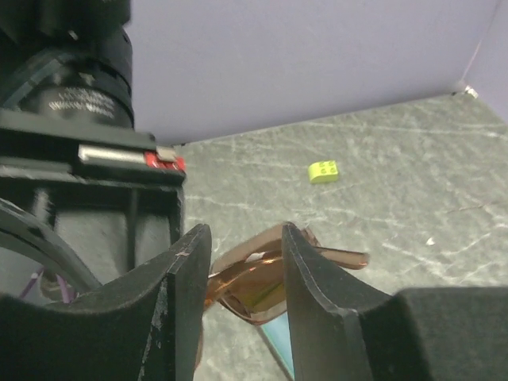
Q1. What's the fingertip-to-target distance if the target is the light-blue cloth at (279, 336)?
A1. approximately 32.8 centimetres

